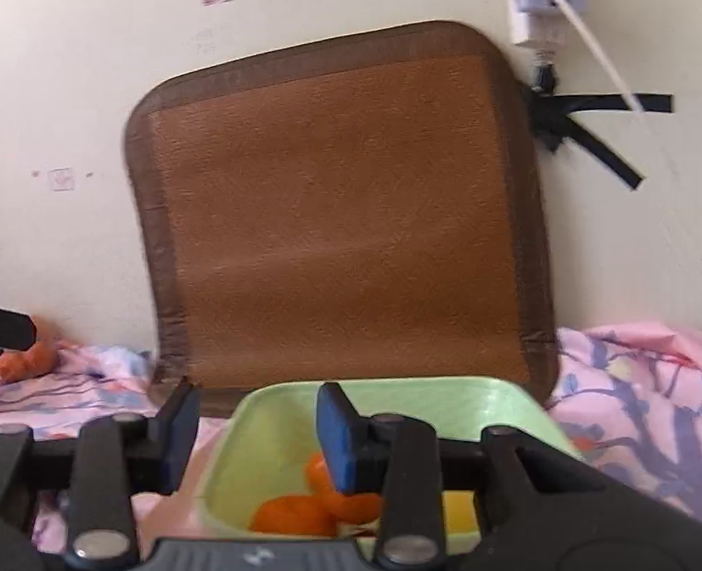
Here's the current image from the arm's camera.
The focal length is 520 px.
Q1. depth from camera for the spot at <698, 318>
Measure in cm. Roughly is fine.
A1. 47 centimeters or so.

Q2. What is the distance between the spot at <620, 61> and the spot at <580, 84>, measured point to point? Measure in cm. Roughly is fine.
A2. 6 centimeters

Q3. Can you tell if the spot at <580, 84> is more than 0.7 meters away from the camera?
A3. Nope

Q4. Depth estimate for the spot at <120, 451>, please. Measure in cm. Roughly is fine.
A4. About 8 centimeters from the camera.

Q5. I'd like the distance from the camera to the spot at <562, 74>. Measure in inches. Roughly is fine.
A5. It's 17 inches away.

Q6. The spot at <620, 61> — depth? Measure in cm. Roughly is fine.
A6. Roughly 43 centimeters from the viewpoint.

